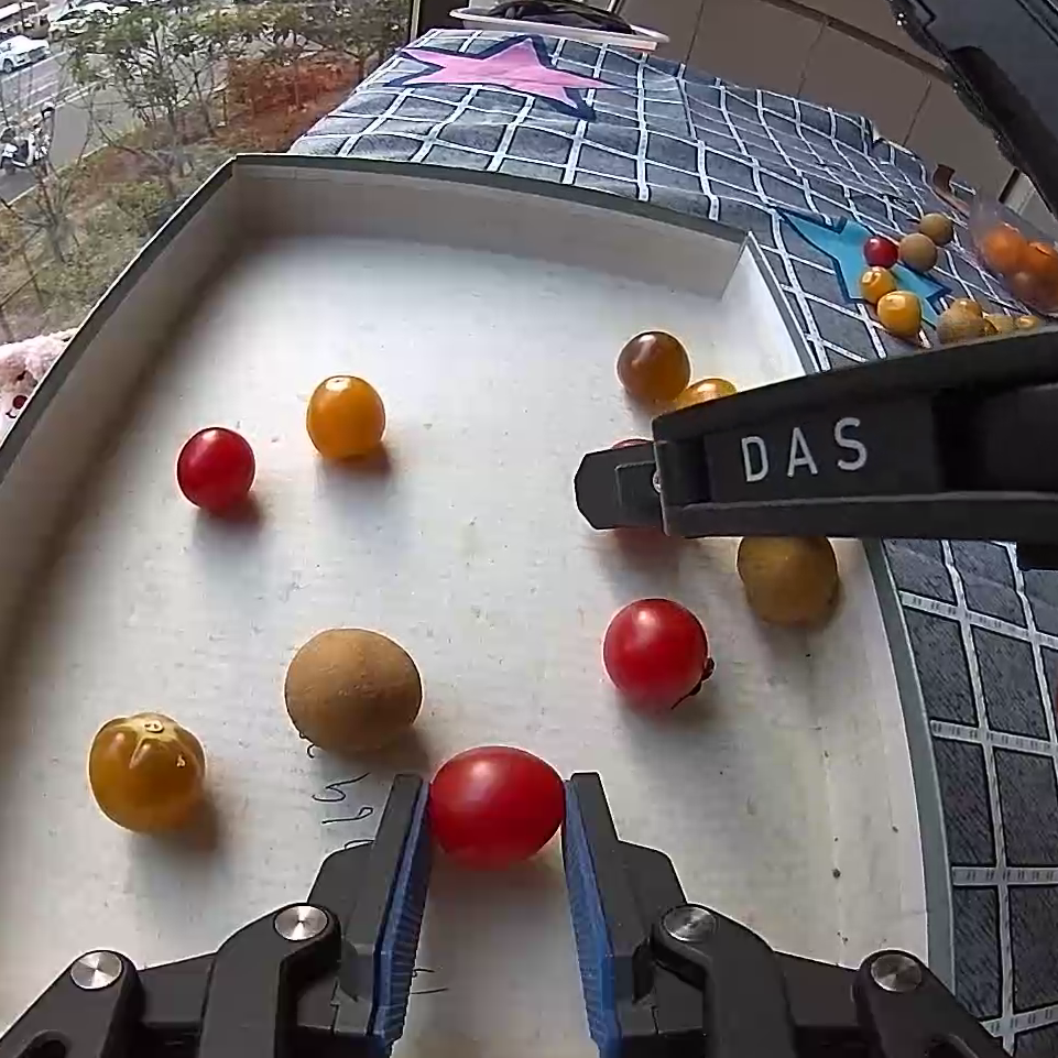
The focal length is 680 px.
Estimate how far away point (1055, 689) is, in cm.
17.8
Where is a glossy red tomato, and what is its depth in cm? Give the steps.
Location: (494, 804)
Edges: (497, 745), (497, 869)
Apparent span = 869 - 745 = 124 px
Actual span: about 2.2 cm
Depth = focal length * actual span / apparent span = 680 * 2.2 / 124 = 12.1 cm
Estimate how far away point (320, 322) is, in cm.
20.5
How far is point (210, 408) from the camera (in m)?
0.179
